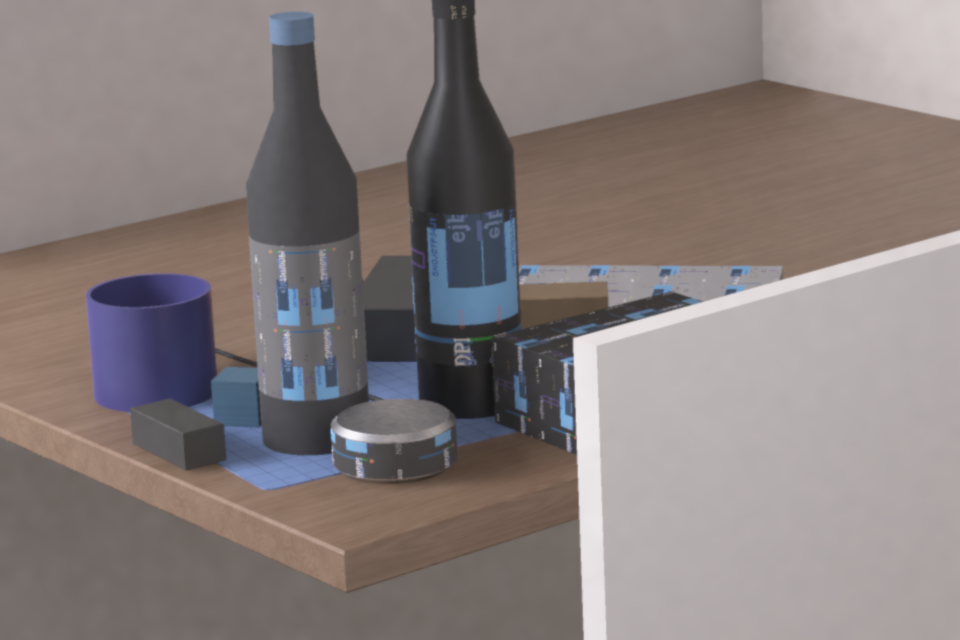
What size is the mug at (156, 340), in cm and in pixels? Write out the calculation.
Real size ≈ 9.0 cm
Edge pixels: (90, 346), (213, 336)
Size in the image = √((213 - 90)² + (346 - 336)²) = 123 px
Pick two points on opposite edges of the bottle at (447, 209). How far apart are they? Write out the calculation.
Real size ≈ 7.6 cm
Edge pixels: (409, 211), (516, 206)
Size in the image = √((516 - 409)² + (211 - 206)²) = 107 px
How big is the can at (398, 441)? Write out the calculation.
Real size ≈ 8.4 cm
Edge pixels: (332, 441), (456, 441)
Size in the image = 456 - 332 = 124 px
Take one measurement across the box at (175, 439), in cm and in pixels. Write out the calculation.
Real size ≈ 4.1 cm
Edge pixels: (166, 460), (190, 408)
Size in the image = √((190 - 166)² + (460 - 408)²) = 57 px
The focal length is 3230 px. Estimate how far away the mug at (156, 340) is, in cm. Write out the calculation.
Depth = focal length × real size / size in the image = 3230 × 9.0 / 123 = 236.3 cm
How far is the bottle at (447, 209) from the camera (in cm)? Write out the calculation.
Depth = focal length × real size / size in the image = 3230 × 7.6 / 107 = 229.4 cm
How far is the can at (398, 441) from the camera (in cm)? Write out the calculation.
Depth = focal length × real size / size in the image = 3230 × 8.4 / 124 = 218.8 cm
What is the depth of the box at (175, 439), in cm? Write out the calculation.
Depth = focal length × real size / size in the image = 3230 × 4.1 / 57 = 232.3 cm
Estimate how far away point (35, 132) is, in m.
2.782
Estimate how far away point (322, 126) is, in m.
2.194
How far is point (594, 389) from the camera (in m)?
1.797
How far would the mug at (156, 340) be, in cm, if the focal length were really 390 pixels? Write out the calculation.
Depth = focal length × real size / size in the image = 390 × 9.0 / 123 = 28.5 cm
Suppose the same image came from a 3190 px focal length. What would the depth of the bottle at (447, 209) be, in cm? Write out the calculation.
Depth = focal length × real size / size in the image = 3190 × 7.6 / 107 = 226.6 cm
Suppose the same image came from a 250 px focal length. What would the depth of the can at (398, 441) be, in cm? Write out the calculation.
Depth = focal length × real size / size in the image = 250 × 8.4 / 124 = 16.9 cm
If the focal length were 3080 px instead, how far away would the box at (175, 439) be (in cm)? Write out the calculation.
Depth = focal length × real size / size in the image = 3080 × 4.1 / 57 = 221.5 cm
